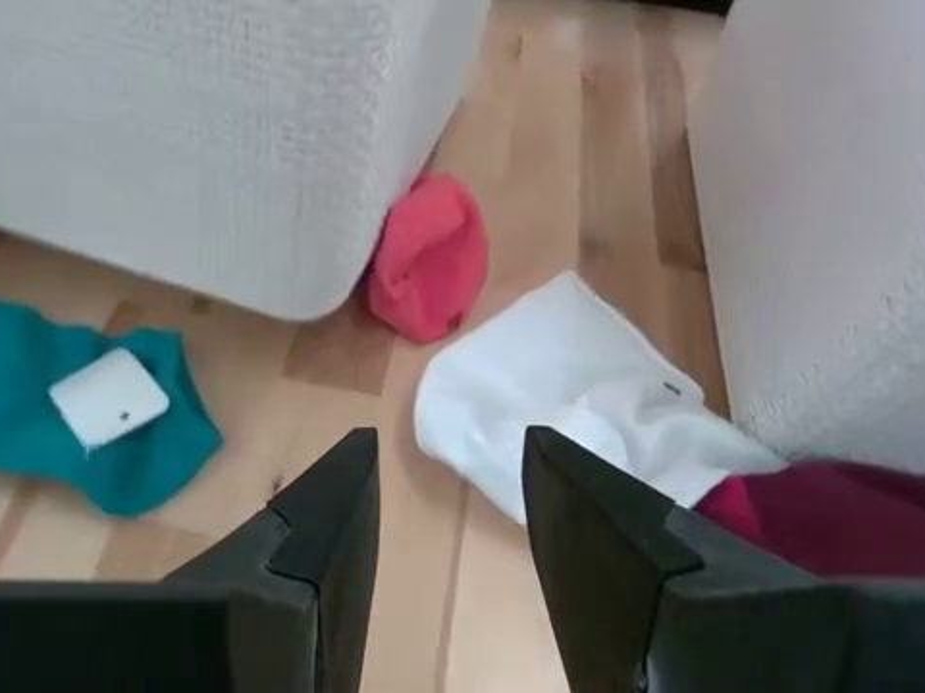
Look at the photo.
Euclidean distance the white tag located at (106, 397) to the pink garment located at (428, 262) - 15.1 cm
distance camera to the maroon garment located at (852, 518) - 22.1 cm
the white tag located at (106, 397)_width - 3.5 cm
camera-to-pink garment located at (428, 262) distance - 29.3 cm
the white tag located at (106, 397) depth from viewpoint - 25.0 cm
